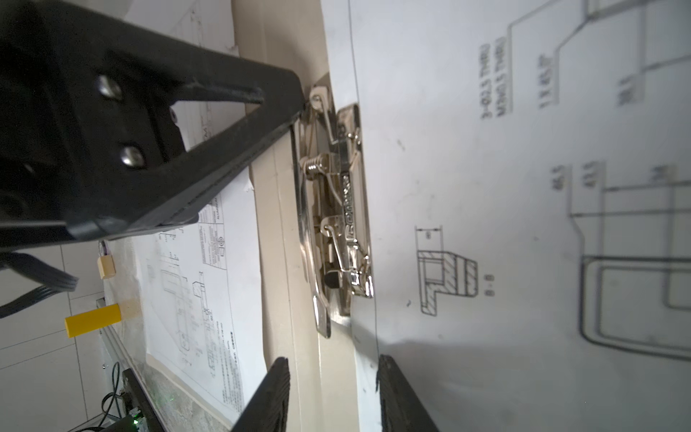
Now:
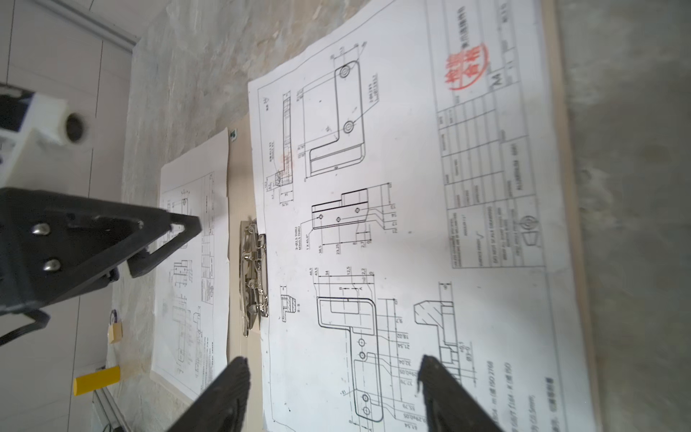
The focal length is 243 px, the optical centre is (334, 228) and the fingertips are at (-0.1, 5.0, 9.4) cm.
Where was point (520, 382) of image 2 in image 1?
out of view
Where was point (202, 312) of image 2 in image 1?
[207, 281]
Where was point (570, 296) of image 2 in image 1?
out of view
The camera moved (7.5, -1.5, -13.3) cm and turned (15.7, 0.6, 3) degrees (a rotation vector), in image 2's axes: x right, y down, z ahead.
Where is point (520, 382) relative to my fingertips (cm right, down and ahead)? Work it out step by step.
Match in image 1: out of view, so can't triangulate
Estimated depth ≈ 11.4 cm
Right of the camera ≈ 8.8 cm
Down from the camera ≈ 6.8 cm
From the fingertips = (right, down, depth) - fingertips = (8.8, 6.8, 11.4) - (-0.1, 5.0, 9.4) = (8.9, 1.8, 2.0) cm
Is that point where the fingertips would close? no
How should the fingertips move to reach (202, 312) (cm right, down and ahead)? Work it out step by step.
Match in image 1: (207, 281)
Lens distortion: small, but non-square pixels can throw off triangulation
Estimated depth ≈ 29.6 cm
Right of the camera ≈ -16.0 cm
Down from the camera ≈ 9.5 cm
From the fingertips = (right, down, depth) - fingertips = (-16.0, 9.5, 29.6) - (-0.1, 5.0, 9.4) = (-15.9, 4.5, 20.2) cm
Is that point where the fingertips would close? no
